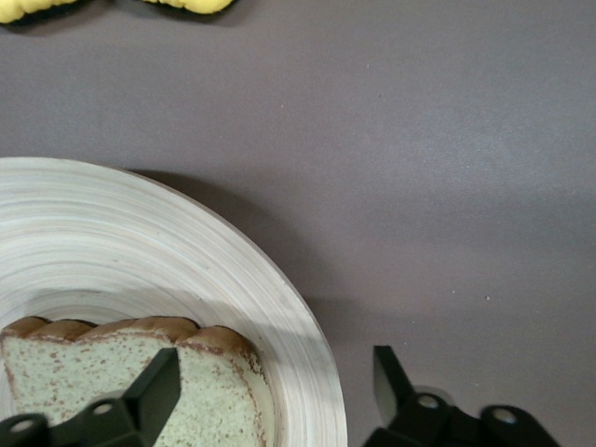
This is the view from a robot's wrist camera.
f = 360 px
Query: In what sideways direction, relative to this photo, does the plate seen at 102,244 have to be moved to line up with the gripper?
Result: right
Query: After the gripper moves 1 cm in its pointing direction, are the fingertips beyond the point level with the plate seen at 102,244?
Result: nope
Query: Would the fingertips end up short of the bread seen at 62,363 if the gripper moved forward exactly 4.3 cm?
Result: nope
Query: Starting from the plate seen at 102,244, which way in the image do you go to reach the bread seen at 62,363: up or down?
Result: down
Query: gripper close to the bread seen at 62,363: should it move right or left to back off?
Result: right
